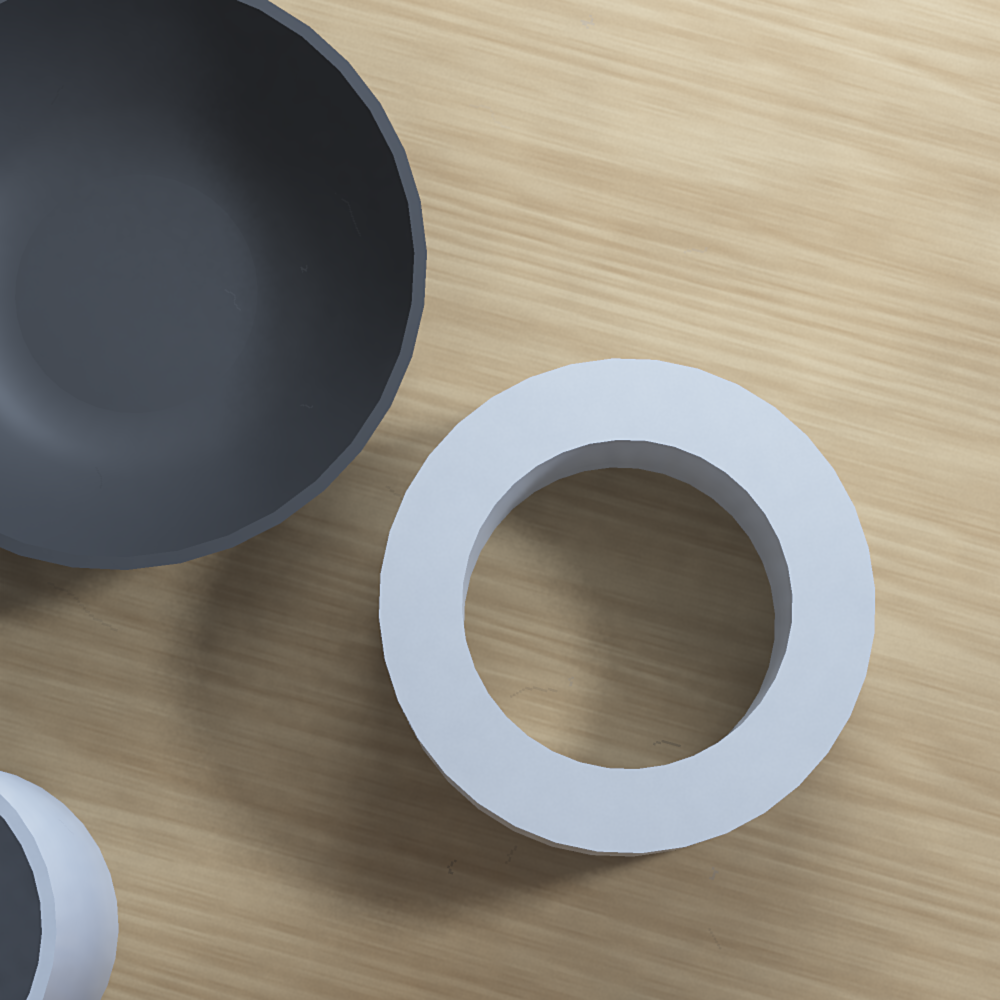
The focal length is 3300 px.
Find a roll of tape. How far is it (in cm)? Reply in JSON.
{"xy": [695, 451], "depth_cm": 76.3}
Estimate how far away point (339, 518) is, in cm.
80.9
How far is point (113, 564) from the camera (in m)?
0.766
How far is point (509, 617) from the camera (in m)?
0.806
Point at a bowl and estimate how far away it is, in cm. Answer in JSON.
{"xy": [190, 275], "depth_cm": 81.2}
